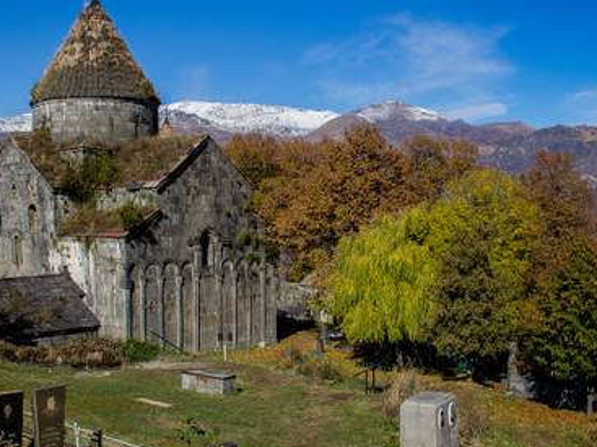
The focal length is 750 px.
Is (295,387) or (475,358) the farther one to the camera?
(475,358)

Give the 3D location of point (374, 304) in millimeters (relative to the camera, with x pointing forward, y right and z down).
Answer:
(25919, 2612, 2802)

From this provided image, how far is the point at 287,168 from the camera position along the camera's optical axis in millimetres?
47707

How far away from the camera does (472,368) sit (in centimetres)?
2684

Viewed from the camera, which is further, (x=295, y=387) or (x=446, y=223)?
(x=446, y=223)

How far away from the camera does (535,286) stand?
23.0 m

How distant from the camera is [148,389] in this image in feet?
62.6

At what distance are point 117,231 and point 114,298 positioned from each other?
2.27m

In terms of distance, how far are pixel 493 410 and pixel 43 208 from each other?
1720 cm

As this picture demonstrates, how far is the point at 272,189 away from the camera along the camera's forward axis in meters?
38.9

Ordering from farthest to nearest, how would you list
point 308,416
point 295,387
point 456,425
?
point 295,387
point 308,416
point 456,425

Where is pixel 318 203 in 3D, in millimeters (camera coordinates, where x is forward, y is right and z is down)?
(30695, 778, -789)

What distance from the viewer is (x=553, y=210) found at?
126 ft

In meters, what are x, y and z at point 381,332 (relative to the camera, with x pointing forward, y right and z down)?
(25.83, 2.83, 3.74)

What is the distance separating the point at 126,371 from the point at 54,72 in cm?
1405

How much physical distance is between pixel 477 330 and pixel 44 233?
15529 mm

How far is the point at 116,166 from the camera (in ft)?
91.1

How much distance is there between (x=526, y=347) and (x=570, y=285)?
2768mm

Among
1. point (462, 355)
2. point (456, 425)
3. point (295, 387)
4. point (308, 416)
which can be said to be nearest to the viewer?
point (456, 425)

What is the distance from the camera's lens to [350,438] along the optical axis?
1500 centimetres

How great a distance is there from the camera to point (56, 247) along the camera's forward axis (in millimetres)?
26602

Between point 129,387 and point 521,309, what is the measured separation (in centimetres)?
1165

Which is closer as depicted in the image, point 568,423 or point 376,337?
point 568,423
